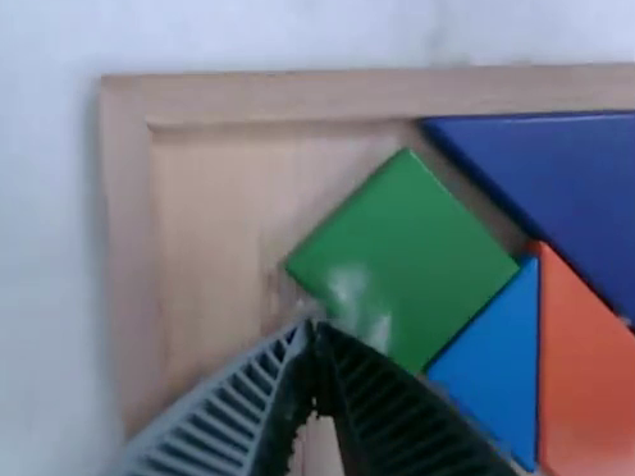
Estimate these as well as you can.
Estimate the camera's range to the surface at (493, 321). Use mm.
114 mm.
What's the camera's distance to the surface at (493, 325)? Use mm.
114 mm.
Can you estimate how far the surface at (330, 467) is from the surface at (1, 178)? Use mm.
86 mm.
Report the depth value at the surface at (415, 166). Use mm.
109 mm.
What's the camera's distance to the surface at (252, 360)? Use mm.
109 mm.
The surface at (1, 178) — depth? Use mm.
109 mm.
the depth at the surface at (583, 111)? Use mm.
112 mm.
